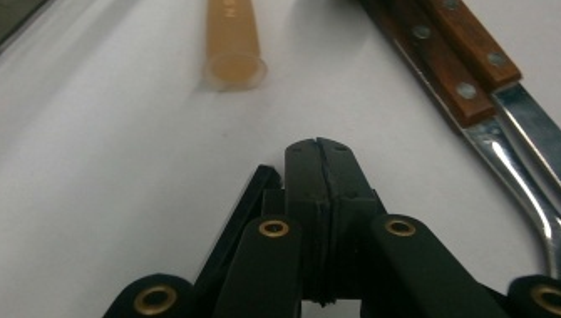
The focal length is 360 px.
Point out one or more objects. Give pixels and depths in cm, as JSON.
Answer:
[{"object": "translucent spoon", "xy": [230, 12], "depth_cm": 12.1}]

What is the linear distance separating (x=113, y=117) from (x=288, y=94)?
6.1 cm

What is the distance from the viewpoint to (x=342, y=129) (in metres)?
0.123

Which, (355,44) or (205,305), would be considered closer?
(205,305)

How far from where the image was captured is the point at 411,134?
12.2 cm

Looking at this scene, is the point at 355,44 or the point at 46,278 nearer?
the point at 46,278

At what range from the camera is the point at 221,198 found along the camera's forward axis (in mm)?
113

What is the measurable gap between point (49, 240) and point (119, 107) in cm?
4.7

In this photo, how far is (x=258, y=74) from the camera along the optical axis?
124mm

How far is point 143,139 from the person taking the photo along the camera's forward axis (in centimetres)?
12.0

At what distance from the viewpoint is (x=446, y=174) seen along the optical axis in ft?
0.384

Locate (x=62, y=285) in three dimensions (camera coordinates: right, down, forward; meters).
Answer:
(-0.061, 0.036, 0.103)

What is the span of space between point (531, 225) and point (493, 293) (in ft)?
0.213

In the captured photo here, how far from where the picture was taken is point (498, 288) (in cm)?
10.4

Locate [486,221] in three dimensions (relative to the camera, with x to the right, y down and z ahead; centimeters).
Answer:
(6.3, 1.9, 11.1)

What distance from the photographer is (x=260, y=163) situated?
0.118 metres

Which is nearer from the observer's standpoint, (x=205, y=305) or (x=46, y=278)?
(x=205, y=305)
